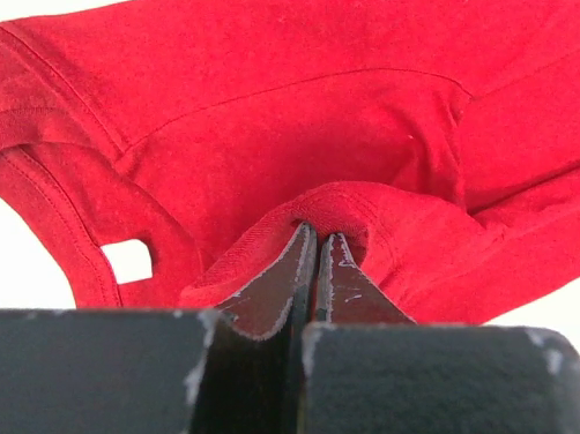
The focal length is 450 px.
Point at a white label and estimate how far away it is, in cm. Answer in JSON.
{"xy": [128, 256], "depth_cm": 26.5}
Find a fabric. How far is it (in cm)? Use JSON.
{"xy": [477, 103], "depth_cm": 30.9}
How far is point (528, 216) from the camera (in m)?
0.33
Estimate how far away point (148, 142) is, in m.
0.26
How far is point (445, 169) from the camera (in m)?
0.31
